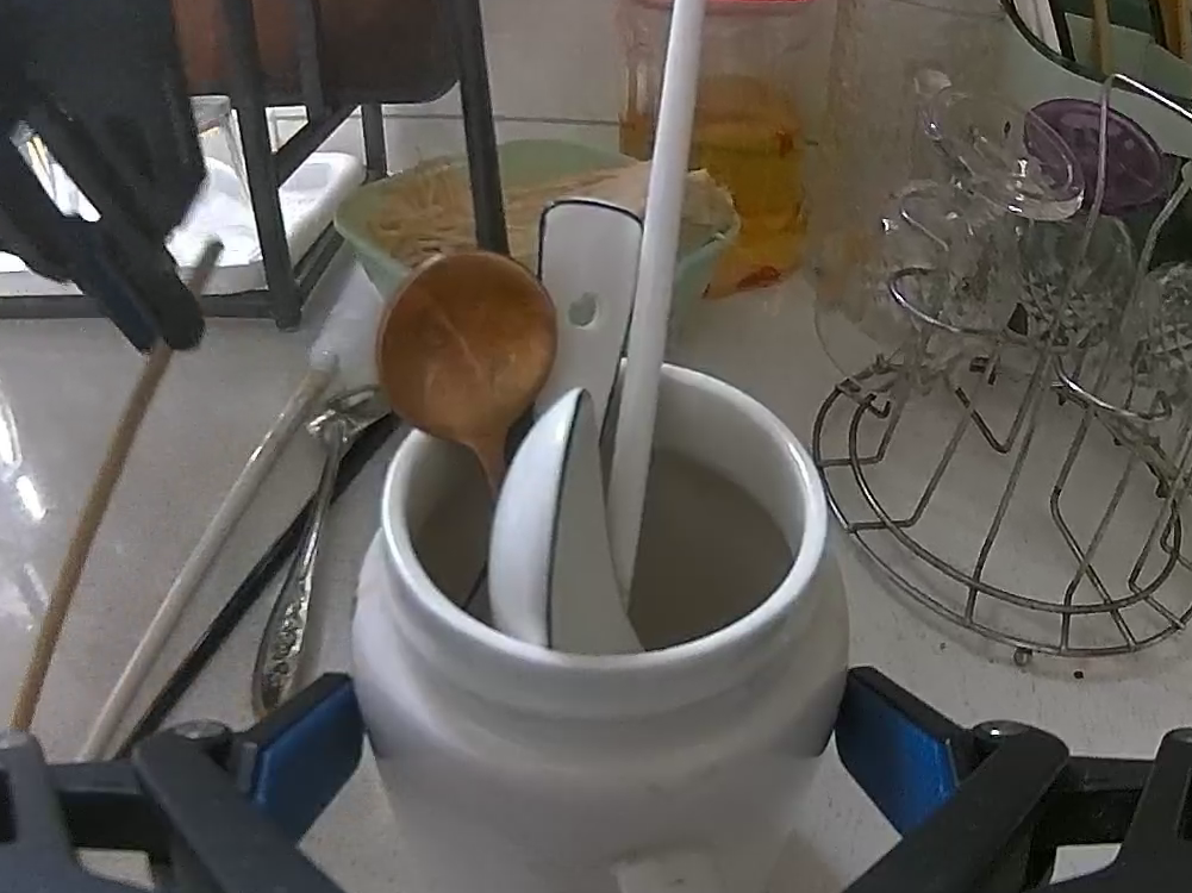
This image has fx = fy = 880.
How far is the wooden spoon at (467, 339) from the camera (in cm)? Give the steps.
Actual size ≈ 2.5 cm
Edge pixels: (427, 434), (503, 257)
Size in pixels = √((503 - 427)² + (434 - 257)²) = 193 px
Depth = focal length · actual size / size in pixels = 880 · 2.5 / 193 = 11.4 cm
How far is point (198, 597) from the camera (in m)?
0.27
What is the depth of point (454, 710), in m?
0.10
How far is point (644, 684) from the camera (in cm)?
9.2
